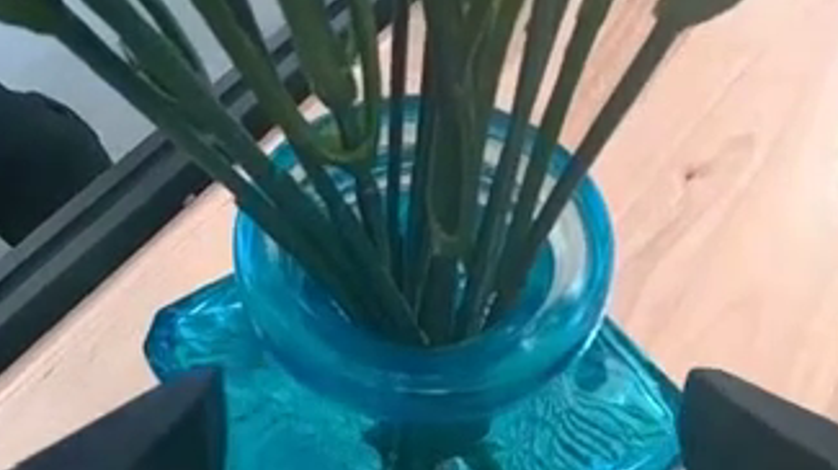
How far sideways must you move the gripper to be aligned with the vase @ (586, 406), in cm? right 2.3 cm
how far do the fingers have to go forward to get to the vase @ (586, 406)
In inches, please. 0.8 in
